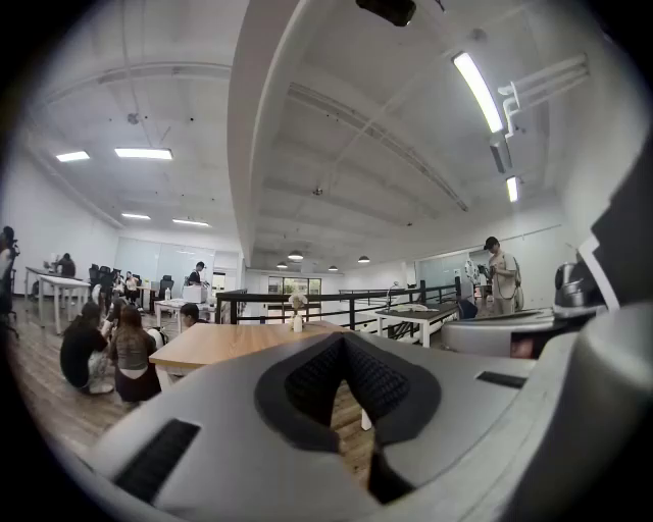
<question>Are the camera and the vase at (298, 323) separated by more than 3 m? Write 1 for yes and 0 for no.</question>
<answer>0</answer>
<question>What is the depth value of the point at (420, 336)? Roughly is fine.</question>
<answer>2.3 m</answer>
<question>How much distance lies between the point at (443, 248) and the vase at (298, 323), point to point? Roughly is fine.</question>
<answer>5.8 m</answer>
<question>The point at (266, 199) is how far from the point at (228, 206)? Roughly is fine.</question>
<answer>1.5 m</answer>
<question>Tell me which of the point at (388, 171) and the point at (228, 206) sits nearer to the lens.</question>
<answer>the point at (388, 171)</answer>
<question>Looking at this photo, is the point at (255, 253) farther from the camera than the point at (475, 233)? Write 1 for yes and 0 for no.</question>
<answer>1</answer>
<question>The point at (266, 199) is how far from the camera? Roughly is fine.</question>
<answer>4.1 m</answer>
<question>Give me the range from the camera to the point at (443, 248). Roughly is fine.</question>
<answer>4.9 m</answer>
